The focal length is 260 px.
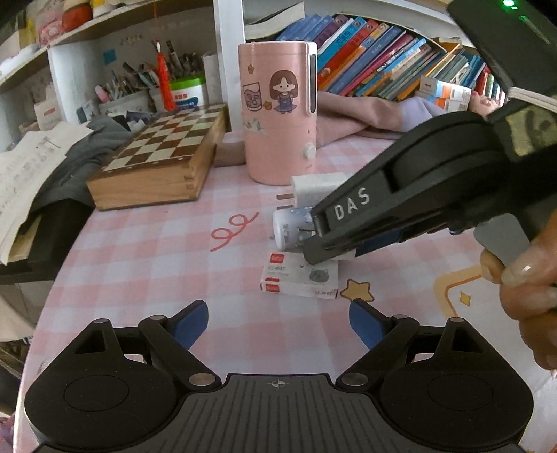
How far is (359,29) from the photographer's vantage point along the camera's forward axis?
1.294 feet

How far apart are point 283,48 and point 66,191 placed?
322 millimetres

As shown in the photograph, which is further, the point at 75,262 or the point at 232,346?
the point at 75,262

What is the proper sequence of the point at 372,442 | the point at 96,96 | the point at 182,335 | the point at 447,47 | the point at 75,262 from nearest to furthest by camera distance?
the point at 372,442 → the point at 182,335 → the point at 75,262 → the point at 447,47 → the point at 96,96

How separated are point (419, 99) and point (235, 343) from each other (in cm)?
52.6

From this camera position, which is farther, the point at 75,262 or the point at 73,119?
the point at 73,119

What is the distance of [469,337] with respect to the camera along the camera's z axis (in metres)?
0.069

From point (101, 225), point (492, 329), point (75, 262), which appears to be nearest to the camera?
point (492, 329)

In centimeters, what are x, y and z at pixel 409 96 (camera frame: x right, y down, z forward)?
(30.8, -34.1, 48.9)

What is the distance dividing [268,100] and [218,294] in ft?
0.614

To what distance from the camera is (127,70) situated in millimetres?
450

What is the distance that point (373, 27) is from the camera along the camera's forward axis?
39.0 centimetres

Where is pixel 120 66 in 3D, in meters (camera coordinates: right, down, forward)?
(-0.457, -0.501, 0.516)

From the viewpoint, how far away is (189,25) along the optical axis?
1.587 ft

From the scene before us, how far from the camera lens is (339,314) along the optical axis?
6.93 inches

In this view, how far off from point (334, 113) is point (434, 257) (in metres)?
0.294

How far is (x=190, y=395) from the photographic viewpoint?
0.054 meters

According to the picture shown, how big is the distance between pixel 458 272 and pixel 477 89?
0.655 meters

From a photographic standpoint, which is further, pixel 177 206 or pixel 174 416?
pixel 177 206

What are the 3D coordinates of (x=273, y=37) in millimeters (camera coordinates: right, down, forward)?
(-13, -410, 410)

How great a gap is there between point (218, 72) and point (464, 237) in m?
0.494

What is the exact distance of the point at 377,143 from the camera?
39.5cm

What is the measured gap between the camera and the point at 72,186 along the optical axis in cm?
26.6
